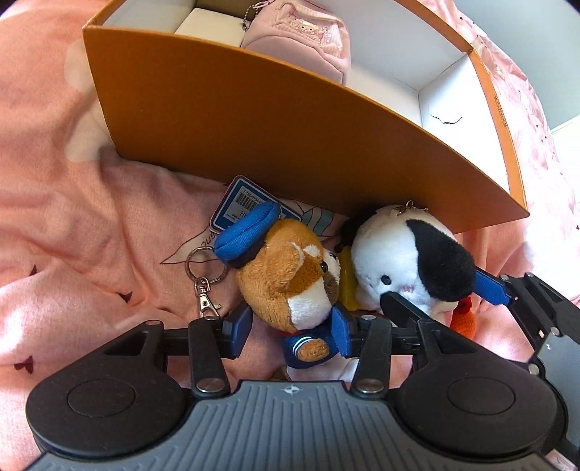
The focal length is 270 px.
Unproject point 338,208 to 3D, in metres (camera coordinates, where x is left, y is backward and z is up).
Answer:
(-0.037, -0.205, 0.026)

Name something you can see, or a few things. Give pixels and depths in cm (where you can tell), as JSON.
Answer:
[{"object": "keyring", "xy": [205, 265]}, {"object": "brown plush", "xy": [290, 282], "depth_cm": 12.5}]

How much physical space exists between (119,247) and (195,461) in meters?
0.127

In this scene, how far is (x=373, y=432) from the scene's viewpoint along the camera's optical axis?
45 mm

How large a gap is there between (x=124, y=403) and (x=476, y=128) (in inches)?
12.61

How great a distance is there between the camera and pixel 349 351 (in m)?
0.101

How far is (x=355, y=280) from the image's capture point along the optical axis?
18.2cm

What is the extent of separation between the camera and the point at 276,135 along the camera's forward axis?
0.124 metres

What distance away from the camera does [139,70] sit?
8.1cm

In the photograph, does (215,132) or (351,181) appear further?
(351,181)

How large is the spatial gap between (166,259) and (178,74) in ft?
0.362

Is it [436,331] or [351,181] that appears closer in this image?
[436,331]

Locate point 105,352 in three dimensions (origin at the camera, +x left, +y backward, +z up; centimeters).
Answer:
(5.7, -6.4, -3.4)

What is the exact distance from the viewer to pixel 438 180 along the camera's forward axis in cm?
13.8

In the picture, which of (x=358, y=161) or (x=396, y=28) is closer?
(x=358, y=161)

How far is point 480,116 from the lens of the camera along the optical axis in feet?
0.665

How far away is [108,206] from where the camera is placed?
12.6cm

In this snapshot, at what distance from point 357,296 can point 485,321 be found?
165mm
